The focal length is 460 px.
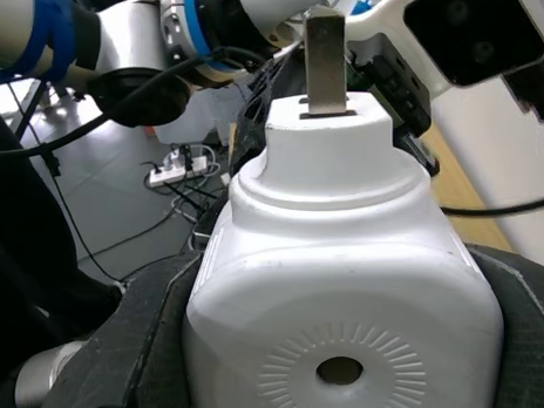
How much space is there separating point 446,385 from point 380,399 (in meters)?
0.01

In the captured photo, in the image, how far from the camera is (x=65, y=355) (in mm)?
416

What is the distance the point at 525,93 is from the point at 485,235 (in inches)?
11.89

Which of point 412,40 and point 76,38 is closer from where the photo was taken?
point 412,40

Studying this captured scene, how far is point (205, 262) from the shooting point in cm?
8.6

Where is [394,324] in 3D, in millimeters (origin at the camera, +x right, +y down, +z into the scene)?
(20, 20, 73)

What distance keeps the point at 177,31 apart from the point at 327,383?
0.27 metres

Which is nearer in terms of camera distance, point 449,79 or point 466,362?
point 466,362

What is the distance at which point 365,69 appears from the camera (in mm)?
166

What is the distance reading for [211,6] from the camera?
11.09 inches

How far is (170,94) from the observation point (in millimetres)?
313

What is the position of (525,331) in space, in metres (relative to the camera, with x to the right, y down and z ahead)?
(0.041, 0.020, 0.070)

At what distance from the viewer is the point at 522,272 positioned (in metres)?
0.08

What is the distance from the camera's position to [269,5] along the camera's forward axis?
269mm

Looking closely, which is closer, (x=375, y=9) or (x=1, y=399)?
(x=375, y=9)

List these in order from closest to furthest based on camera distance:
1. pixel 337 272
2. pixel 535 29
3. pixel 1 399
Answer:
pixel 337 272 → pixel 535 29 → pixel 1 399

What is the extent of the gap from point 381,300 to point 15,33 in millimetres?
276

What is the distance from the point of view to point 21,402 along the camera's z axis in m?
0.39

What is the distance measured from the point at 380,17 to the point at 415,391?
0.15 metres

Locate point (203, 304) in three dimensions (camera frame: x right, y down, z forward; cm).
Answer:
(-1.1, 1.6, 7.5)

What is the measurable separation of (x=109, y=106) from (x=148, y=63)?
40 millimetres

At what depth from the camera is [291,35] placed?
0.29m

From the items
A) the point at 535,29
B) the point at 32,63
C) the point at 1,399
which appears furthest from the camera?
the point at 1,399
